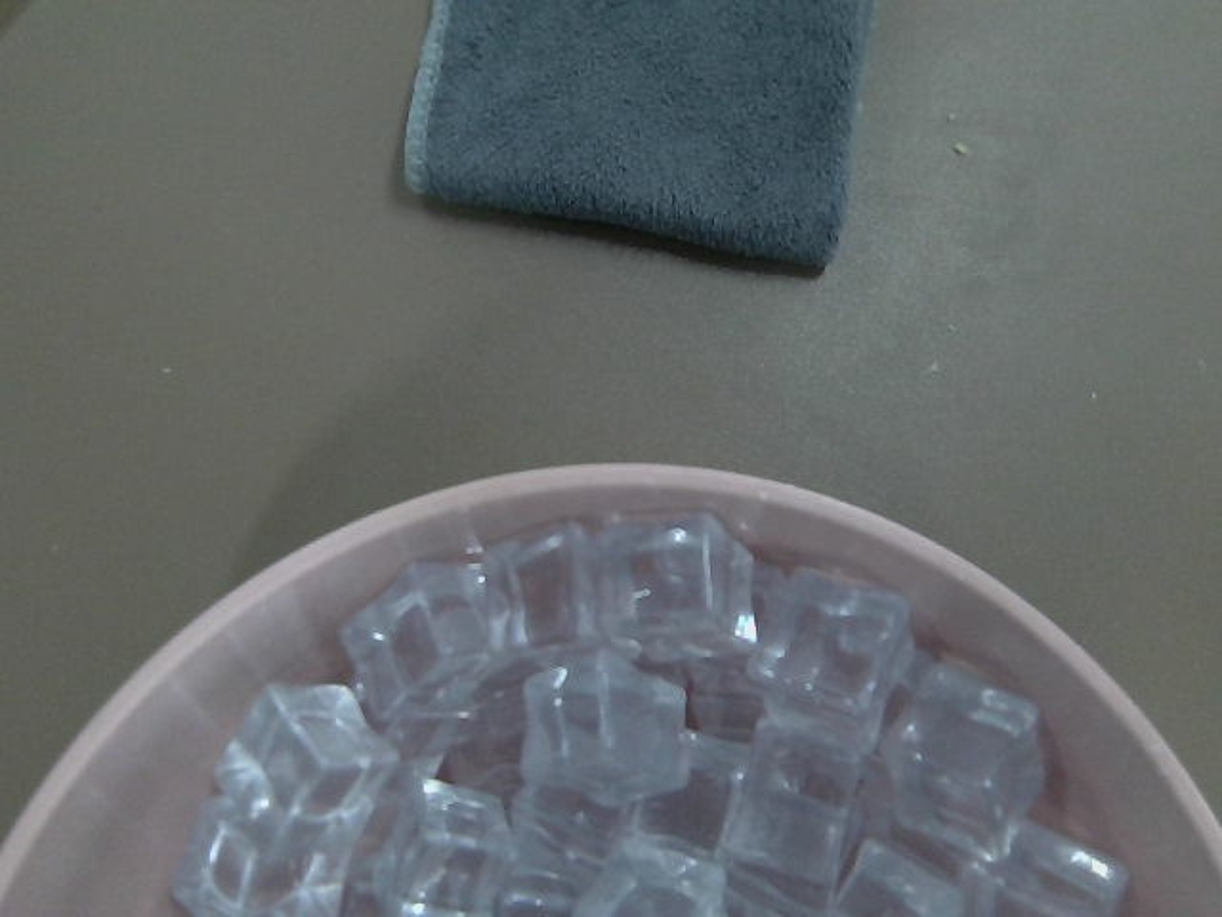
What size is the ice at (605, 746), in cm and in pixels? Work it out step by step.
Actual span ≈ 3.0 cm
Edges: (605, 650), (605, 805)
Span in the image = 805 - 650 = 155 px
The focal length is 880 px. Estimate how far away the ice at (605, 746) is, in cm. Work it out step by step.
Depth = focal length * actual span / span in the image = 880 * 3.0 / 155 = 17.0 cm
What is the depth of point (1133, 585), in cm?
24.3
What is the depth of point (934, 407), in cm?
24.9
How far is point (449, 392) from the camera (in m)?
0.24
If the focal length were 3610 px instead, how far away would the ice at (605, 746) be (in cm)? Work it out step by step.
Depth = focal length * actual span / span in the image = 3610 * 3.0 / 155 = 69.9 cm
